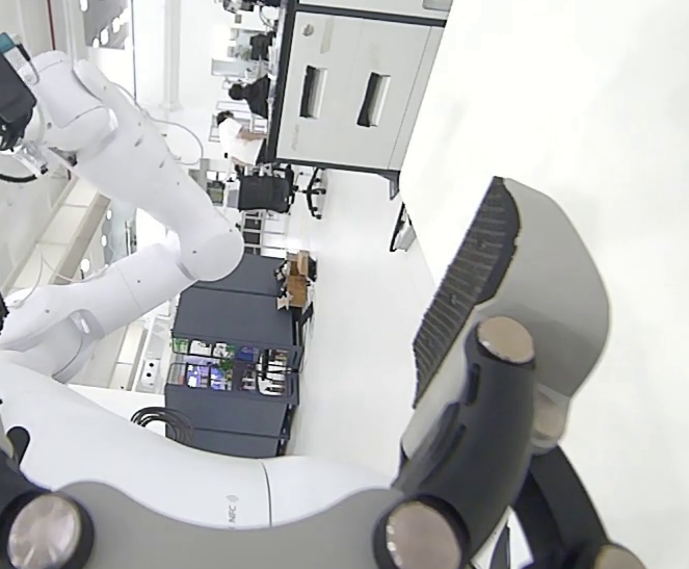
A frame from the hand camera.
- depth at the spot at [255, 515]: 51.9 cm
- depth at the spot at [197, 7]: 510.2 cm
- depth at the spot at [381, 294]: 303.4 cm
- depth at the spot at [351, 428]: 332.2 cm
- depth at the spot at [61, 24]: 491.5 cm
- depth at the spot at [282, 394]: 507.3 cm
